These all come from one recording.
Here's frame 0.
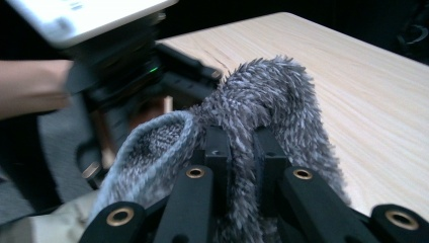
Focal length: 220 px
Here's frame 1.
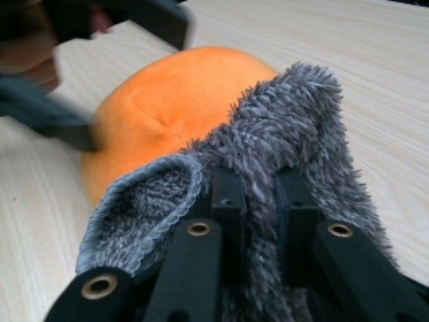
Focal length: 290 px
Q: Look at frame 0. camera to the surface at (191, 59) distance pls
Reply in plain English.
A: The camera sees the surface at (191, 59) at a depth of 16.7cm.
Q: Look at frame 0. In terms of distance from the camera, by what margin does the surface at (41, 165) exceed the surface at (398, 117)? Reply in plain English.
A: The range offset of the surface at (41, 165) beyond the surface at (398, 117) is 8.7cm.
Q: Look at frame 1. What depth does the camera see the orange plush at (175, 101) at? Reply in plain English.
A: The depth of the orange plush at (175, 101) is 11.6cm.
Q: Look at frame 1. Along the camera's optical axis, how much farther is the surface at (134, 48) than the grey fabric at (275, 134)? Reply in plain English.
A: Depth-wise, the surface at (134, 48) exceeds the grey fabric at (275, 134) by 34.0cm.
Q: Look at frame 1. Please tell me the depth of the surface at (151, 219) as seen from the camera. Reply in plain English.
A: The range from the camera to the surface at (151, 219) is 9.9cm.
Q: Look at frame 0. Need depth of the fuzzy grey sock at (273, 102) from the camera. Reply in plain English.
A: The camera is separated from the fuzzy grey sock at (273, 102) by 9.5cm.
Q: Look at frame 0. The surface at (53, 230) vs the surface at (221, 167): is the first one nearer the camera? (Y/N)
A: N.
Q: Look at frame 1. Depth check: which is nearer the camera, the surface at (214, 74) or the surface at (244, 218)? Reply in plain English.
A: In the comparison between the surface at (214, 74) and the surface at (244, 218), the closer to the camera is the surface at (244, 218).
